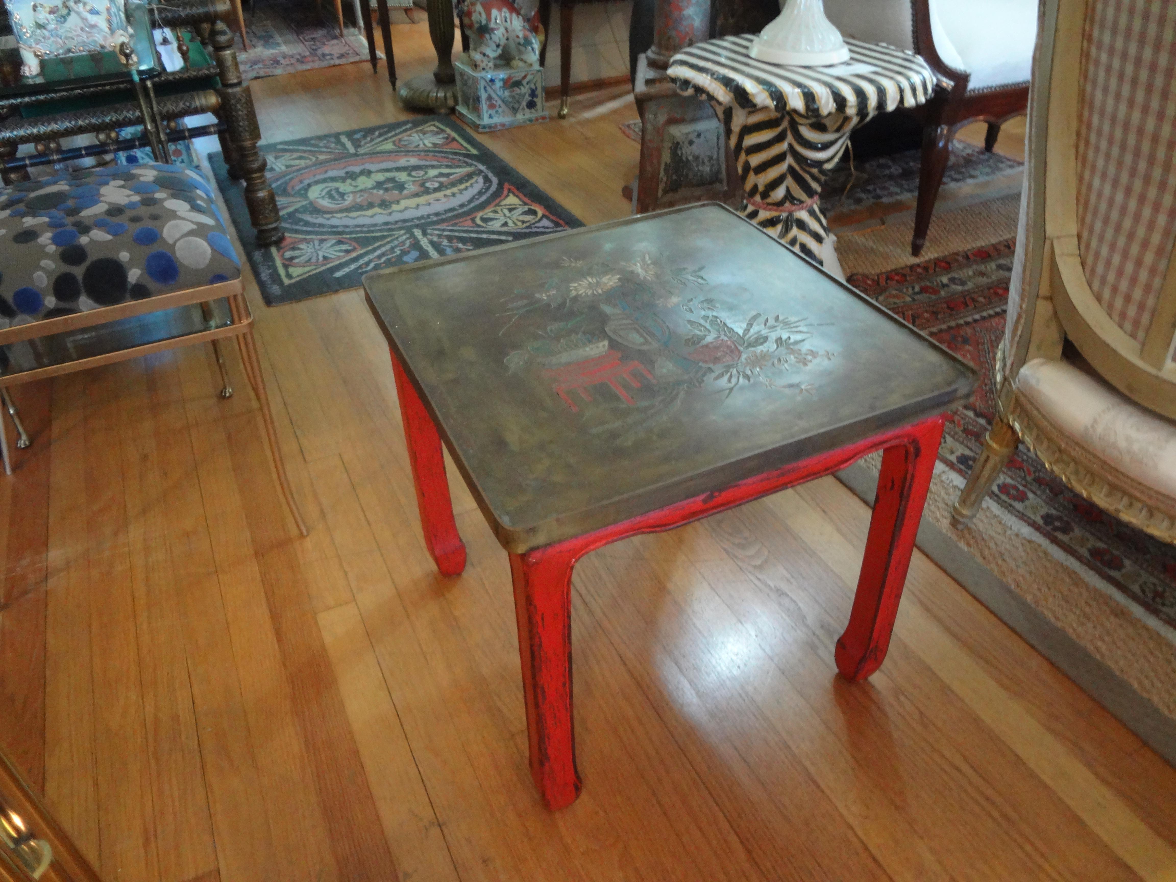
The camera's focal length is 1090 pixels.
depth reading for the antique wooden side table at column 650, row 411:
1.1 metres
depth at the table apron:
1.1 metres
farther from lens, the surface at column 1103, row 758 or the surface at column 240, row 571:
The surface at column 240, row 571
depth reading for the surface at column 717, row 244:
1.4 metres
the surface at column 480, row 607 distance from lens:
1.5 metres
